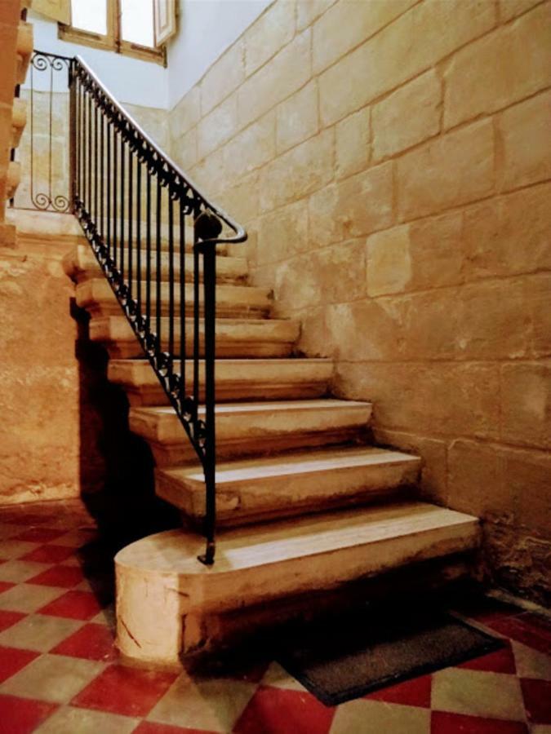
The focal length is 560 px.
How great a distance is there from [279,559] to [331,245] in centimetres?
176

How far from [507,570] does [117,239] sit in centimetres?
278

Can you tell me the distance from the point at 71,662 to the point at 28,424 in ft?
6.39

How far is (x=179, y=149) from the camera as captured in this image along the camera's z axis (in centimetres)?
475

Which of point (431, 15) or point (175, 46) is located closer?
point (431, 15)

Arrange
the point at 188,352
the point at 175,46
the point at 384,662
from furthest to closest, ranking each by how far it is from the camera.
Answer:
the point at 175,46
the point at 188,352
the point at 384,662

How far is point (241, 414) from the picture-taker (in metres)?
2.32

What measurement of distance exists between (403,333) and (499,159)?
79 cm

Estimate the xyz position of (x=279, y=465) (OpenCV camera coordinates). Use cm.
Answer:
(2, 39, 218)

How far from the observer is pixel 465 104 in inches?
85.3

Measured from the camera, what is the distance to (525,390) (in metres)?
1.94

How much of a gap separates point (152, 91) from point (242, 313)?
3179 mm

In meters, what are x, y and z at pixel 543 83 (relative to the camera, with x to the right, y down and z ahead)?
(0.90, -0.96, 1.88)

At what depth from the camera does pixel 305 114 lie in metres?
3.15

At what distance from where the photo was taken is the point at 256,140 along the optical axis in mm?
3613

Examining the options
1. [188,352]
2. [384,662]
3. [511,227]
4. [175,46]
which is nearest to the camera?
[384,662]

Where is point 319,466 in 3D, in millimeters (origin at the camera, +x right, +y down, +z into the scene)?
(171, 386, 2166)

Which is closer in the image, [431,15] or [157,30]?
[431,15]

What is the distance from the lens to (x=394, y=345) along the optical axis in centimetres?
250

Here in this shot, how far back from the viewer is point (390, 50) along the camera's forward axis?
2.54 m

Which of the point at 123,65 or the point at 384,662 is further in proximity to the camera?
the point at 123,65

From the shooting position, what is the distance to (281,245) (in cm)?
334

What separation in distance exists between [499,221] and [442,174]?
0.37 metres
